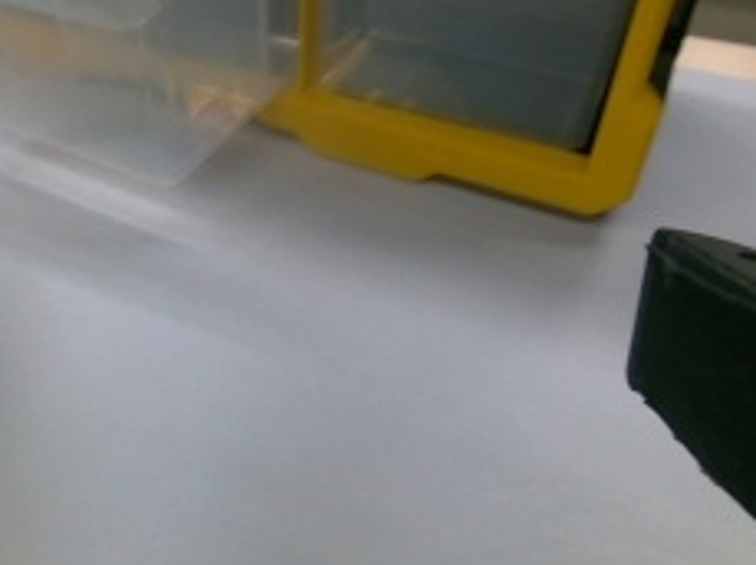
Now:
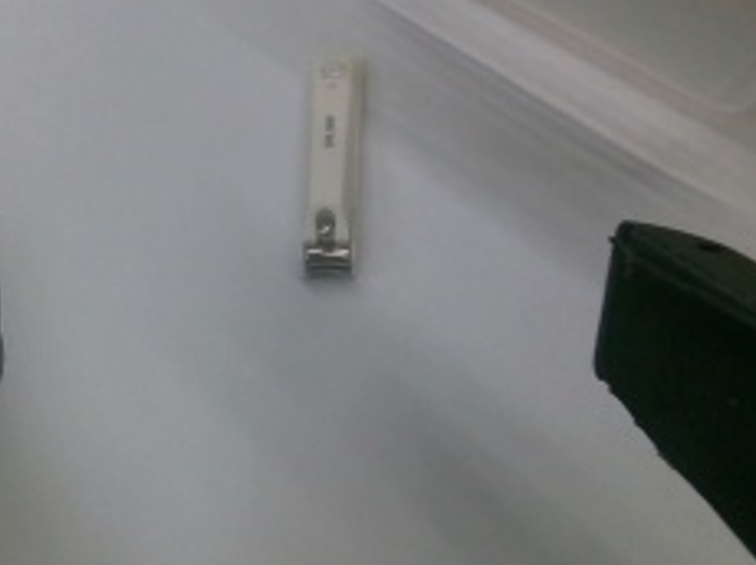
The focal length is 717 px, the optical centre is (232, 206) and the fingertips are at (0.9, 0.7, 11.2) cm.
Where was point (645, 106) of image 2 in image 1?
[151, 205]
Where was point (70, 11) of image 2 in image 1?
out of view
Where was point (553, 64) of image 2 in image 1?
[102, 191]
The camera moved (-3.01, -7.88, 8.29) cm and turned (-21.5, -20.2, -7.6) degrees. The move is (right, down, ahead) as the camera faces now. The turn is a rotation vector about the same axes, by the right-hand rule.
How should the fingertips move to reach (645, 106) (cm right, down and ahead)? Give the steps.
Same point in image 1: (151, 205)
Lens distortion: small
With the camera's turn undone = (151, 205) rotated by (21.5, 20.2, 7.6) degrees = (434, -77)
Disparity in x = 434 - 645 = -211 px
Pixels from centre = 434 - 232 = 202 px
Depth = (focal length * move right - pixels from centre * move ahead) / disparity = (717 * (-3.01) - 202 * 8.29) / (-211) = (-2158.17 - 1674.58) / (-211) = -3832.75 / (-211) = 18.2 cm
Right of the camera = (x - centre x) * depth / focal length = (645 - 232) * 18.2 / 717 = 10.5 cm
Down from the camera = (y - centre y) * depth / focal length = (106 - 206) * 18.2 / 717 = -2.5 cm
From the fingertips = (right, down, depth) - fingertips = (10.5, -2.5, 18.2) - (0.9, 0.7, 11.2) = (9.6, -3.2, 7.0) cm
Between the fingers? no
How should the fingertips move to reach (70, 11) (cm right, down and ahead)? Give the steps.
Same point in image 1: out of view, so can't triangulate
Estimated depth: about 24.7 cm
Right of the camera = (x - centre x) * depth / focal length = (70 - 232) * 24.7 / 717 = -5.6 cm
Down from the camera = (y - centre y) * depth / focal length = (11 - 206) * 24.7 / 717 = -6.7 cm
From the fingertips = (right, down, depth) - fingertips = (-5.6, -6.7, 24.7) - (0.9, 0.7, 11.2) = (-6.5, -7.4, 13.5) cm
Between the fingers? no
